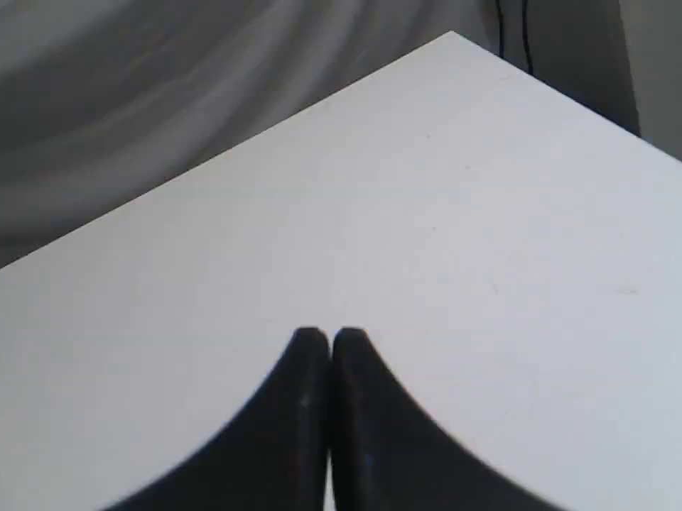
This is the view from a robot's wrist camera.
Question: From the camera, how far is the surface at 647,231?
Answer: 35.2 cm

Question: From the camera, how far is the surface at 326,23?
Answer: 112.1 cm

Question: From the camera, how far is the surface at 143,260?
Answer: 53.6 cm

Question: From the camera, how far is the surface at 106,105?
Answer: 110.2 cm

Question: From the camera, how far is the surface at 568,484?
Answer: 27.3 cm

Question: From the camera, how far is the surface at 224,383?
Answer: 39.3 cm

